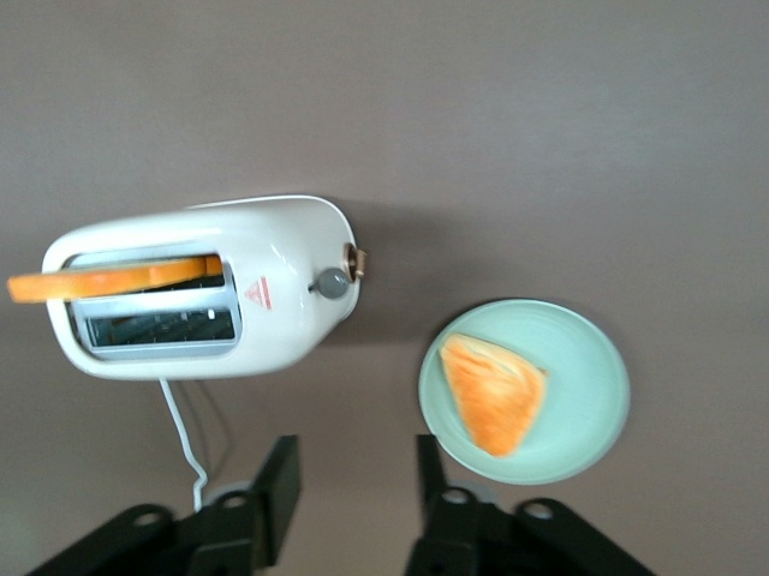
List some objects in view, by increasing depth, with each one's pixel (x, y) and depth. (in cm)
1. toasted bread slice: [115, 279], 28.6 cm
2. white toaster: [291, 265], 33.1 cm
3. toasted bread slice: [498, 394], 43.9 cm
4. mint green plate: [585, 408], 47.1 cm

